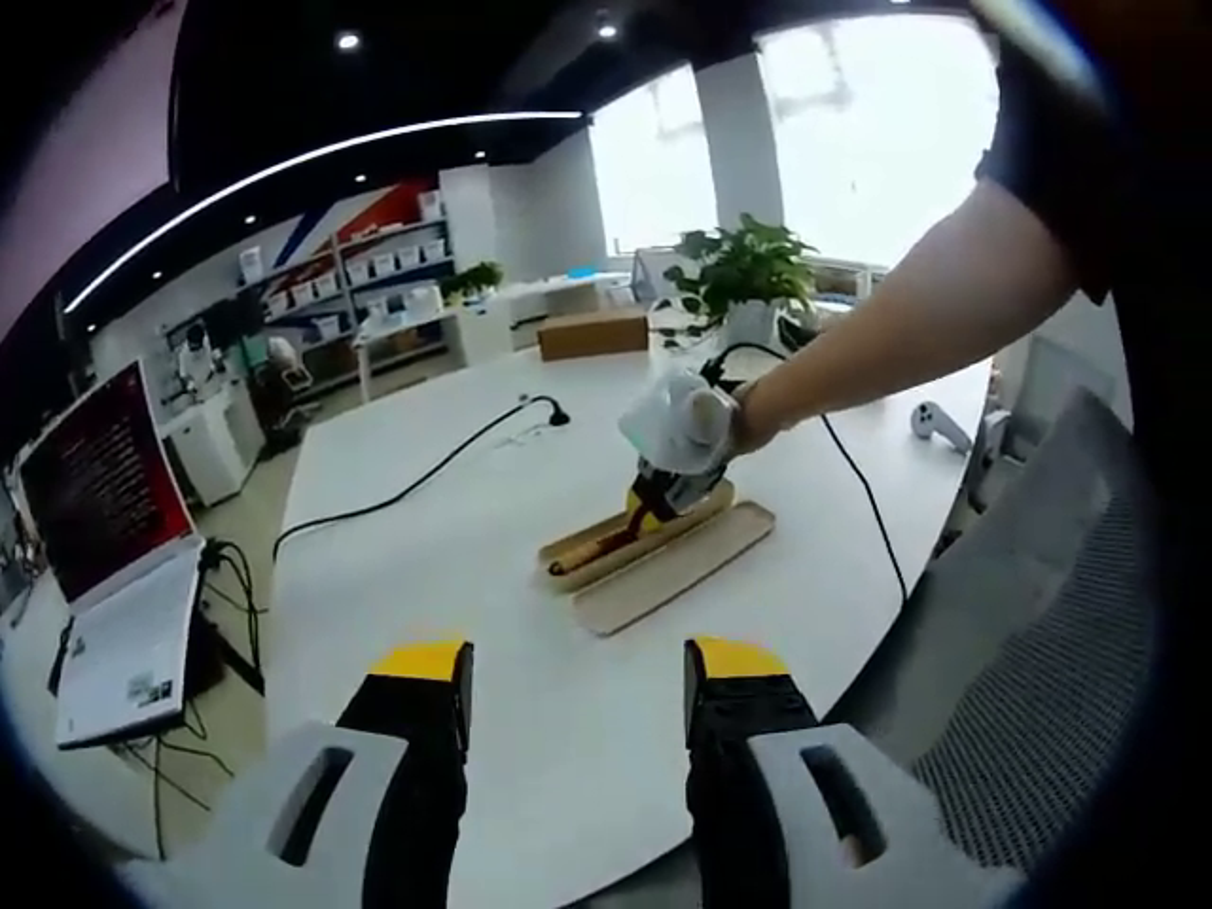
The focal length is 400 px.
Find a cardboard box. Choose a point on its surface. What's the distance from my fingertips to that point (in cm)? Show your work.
Where the fingertips would meet: at (583, 613), depth ~ 12.4 cm
Cardboard box: at (612, 330), depth ~ 103.6 cm
Forward = object depth - fingertip depth = 103.6 - 12.4 = 91.2 cm
Right of the fingertips ~ 5.9 cm
Down from the fingertips ~ -39.5 cm
Distance = sqrt(forward**2 + right**2 + down**2) = sqrt(91.2**2 + 5.9**2 + (-39.5)**2) = 99.6 cm
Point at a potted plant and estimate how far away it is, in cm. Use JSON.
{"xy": [754, 273], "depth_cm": 88.7}
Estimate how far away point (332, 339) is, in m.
4.549
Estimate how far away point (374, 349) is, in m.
4.707
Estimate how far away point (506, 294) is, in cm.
321.8
